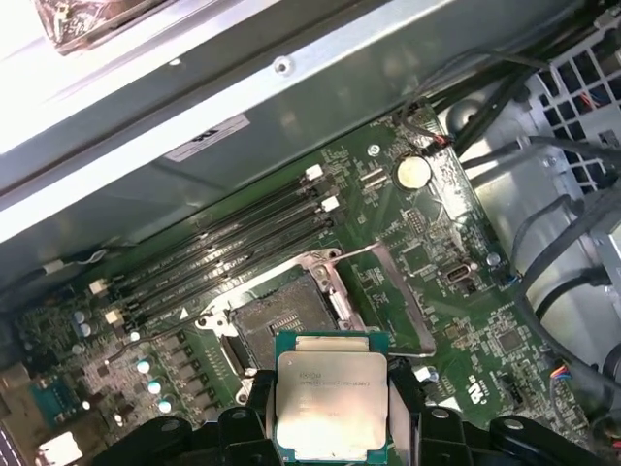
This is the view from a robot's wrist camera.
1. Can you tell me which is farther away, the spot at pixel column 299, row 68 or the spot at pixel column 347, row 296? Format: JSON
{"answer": "spot at pixel column 347, row 296"}
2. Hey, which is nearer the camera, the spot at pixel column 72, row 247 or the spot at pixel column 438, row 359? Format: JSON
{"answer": "spot at pixel column 72, row 247"}
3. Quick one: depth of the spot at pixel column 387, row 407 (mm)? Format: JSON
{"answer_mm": 150}
